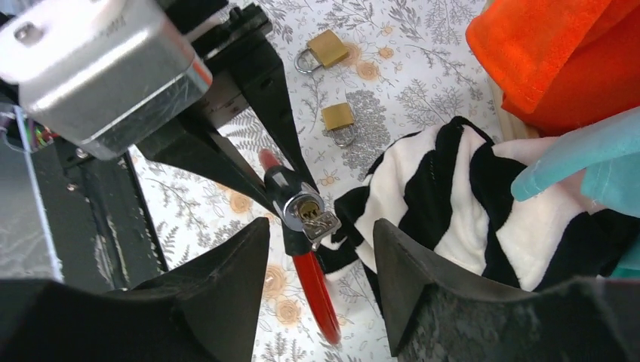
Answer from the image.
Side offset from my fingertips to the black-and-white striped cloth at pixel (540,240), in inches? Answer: Right: 7.5 inches.
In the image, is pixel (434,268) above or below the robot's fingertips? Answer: Below.
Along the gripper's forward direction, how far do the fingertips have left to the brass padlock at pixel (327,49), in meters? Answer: 0.353 meters.
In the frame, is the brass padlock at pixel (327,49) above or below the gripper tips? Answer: Above.
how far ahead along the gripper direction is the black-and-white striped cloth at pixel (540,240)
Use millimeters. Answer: 62 millimeters.
